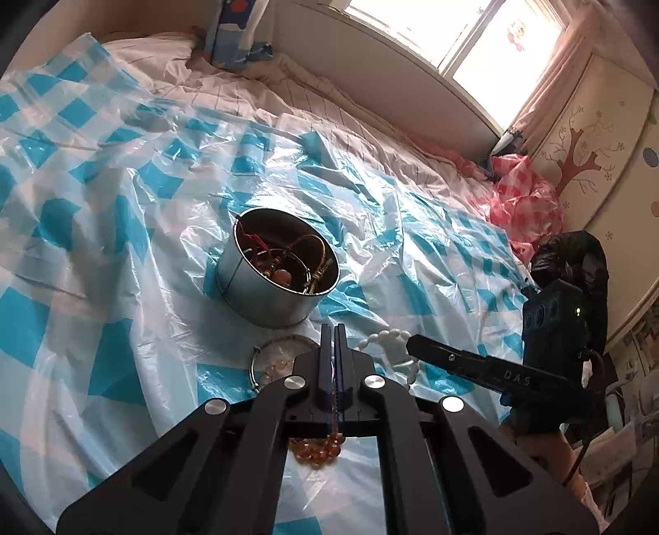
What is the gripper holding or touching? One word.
Bracelet
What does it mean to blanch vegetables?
Boil briefly, then cool in ice water
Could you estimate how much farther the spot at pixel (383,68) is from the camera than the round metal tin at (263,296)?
64.8 cm
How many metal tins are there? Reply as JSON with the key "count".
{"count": 1}
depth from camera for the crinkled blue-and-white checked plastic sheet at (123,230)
14.5 cm
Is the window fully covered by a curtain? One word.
No
